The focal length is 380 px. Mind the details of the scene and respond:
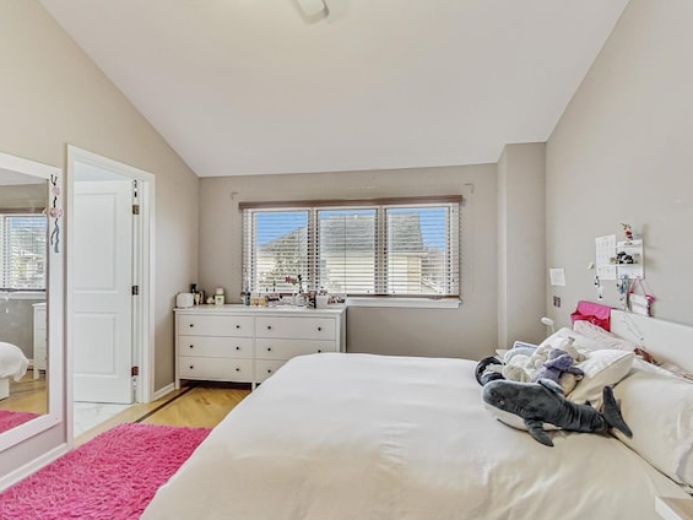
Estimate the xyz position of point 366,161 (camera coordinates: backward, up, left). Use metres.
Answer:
(-3.78, 0.97, -0.19)

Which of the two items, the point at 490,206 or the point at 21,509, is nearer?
the point at 21,509

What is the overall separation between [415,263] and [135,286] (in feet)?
8.62

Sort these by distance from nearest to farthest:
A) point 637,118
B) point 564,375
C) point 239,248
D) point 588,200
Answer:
point 564,375
point 637,118
point 588,200
point 239,248

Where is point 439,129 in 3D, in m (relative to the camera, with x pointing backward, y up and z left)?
(-3.31, 1.12, -0.79)

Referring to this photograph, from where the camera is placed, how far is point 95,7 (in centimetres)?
233

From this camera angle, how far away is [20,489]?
6.56 feet

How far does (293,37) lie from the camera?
2.50 metres

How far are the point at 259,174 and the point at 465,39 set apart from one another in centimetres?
238

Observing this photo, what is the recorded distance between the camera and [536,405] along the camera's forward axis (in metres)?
1.40

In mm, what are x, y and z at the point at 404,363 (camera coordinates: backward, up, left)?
(-2306, -622, -342)

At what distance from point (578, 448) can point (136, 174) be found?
3.40m

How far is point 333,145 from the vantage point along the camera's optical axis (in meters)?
3.57

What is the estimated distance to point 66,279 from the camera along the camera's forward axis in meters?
2.42

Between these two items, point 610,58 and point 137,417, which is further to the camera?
point 137,417

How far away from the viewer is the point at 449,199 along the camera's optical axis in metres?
3.75

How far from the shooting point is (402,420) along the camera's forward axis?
1500 mm

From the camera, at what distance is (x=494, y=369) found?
1996mm

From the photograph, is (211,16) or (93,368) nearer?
(211,16)

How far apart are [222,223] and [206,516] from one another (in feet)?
11.0

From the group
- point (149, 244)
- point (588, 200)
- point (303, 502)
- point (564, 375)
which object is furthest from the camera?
point (149, 244)

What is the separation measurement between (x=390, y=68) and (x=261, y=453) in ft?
8.27

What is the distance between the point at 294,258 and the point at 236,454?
2876 millimetres
